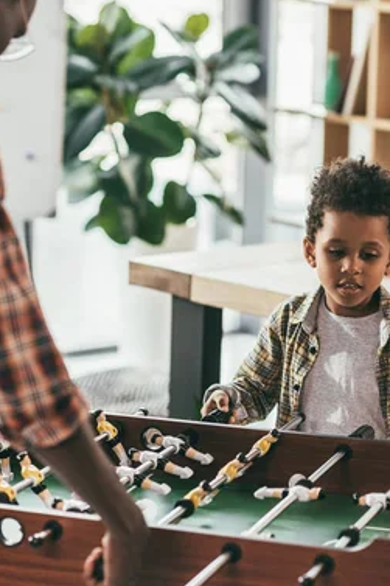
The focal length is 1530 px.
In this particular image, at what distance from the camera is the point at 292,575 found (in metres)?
1.80

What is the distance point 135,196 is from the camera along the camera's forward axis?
17.4ft

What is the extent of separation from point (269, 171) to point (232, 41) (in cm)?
74

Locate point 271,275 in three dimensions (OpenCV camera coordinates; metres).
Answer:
(0.18, -0.04, 3.57)

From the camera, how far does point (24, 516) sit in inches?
75.6

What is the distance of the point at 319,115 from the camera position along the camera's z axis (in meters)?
5.66

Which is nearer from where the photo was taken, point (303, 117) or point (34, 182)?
point (34, 182)

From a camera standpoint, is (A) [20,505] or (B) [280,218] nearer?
(A) [20,505]

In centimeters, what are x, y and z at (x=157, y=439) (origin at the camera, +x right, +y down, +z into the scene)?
(-6, 22, 233)

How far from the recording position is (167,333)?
579 cm

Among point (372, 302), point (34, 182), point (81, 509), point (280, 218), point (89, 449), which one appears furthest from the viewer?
point (280, 218)

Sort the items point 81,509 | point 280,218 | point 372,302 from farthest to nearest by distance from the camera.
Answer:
point 280,218 > point 372,302 > point 81,509

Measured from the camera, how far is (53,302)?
591 centimetres

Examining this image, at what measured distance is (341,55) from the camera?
571cm

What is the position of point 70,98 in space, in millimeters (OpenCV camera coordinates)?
(-435, -680, 5367)

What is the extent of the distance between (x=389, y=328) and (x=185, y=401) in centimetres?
114

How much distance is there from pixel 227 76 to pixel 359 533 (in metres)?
3.78

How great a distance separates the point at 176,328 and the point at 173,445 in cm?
141

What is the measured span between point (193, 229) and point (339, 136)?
0.65 metres

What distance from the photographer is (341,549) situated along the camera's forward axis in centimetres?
179

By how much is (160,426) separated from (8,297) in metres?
0.73

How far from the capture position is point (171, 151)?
5321mm

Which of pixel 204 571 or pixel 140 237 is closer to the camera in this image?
pixel 204 571
